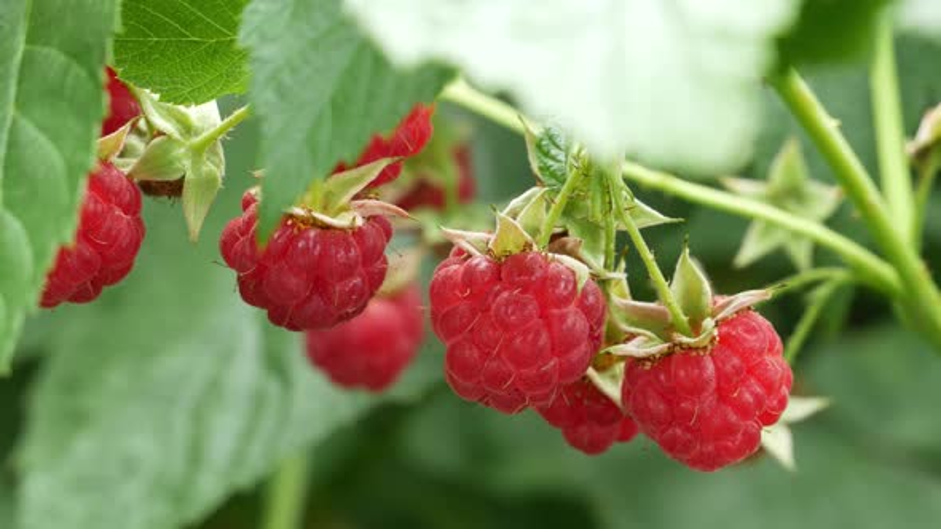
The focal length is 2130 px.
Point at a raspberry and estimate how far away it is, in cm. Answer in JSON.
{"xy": [514, 327], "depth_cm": 22.2}
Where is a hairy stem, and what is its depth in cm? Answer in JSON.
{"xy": [774, 217], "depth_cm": 25.9}
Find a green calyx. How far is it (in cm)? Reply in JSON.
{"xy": [661, 322], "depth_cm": 23.2}
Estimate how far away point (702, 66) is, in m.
0.17
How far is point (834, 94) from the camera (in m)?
0.32
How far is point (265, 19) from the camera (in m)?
0.20
